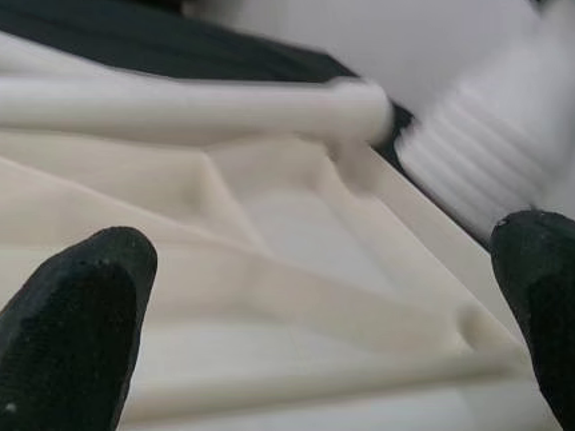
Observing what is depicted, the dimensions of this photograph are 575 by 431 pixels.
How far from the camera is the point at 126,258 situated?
87 millimetres

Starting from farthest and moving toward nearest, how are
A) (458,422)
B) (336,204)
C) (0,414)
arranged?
(336,204), (458,422), (0,414)

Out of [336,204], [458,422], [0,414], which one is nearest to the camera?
[0,414]

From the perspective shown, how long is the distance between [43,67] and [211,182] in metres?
0.126

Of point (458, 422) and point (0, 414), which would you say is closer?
point (0, 414)

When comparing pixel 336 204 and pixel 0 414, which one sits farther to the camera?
pixel 336 204

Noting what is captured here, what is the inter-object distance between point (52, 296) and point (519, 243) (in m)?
0.072

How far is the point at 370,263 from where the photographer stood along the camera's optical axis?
30.2 centimetres

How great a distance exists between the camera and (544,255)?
3.25 inches

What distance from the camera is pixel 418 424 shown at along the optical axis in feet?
0.595

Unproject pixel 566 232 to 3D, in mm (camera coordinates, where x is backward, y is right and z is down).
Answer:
(-82, 42, 3)

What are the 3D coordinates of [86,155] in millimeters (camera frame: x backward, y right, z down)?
(-274, -102, -30)

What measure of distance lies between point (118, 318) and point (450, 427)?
5.54 inches

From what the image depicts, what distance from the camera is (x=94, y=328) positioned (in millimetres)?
76

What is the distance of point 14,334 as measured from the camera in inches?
2.59

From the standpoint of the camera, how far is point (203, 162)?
29.8 centimetres

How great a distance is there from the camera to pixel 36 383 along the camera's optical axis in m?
0.063

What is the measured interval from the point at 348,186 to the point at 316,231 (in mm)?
55

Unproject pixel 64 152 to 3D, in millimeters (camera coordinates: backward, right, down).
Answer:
(-270, -111, -31)

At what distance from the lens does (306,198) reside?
35.2 cm
